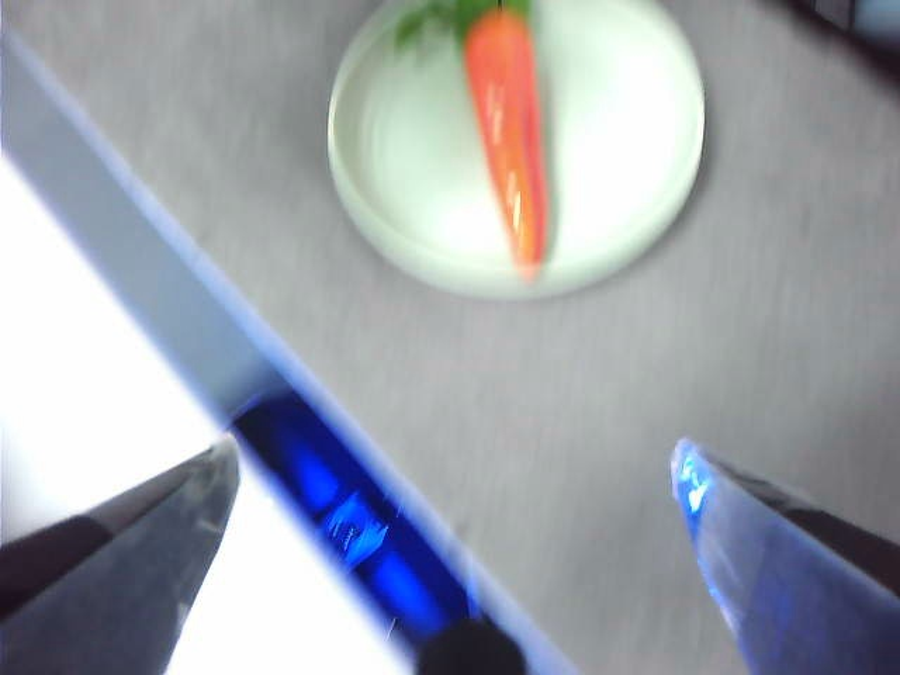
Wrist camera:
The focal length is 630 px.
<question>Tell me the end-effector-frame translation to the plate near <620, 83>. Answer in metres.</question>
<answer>0.092 m right, 0.075 m up, 0.275 m forward</answer>
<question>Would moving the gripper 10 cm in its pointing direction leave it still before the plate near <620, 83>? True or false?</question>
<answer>true</answer>
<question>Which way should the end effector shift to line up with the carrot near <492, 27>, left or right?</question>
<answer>right</answer>
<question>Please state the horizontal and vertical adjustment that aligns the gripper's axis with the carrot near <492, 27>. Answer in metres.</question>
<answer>0.018 m right, 0.103 m up</answer>
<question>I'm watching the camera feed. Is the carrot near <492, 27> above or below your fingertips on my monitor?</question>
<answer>above</answer>
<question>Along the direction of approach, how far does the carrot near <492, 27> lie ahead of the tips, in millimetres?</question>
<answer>264 mm</answer>
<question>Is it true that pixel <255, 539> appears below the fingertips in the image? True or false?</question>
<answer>true</answer>
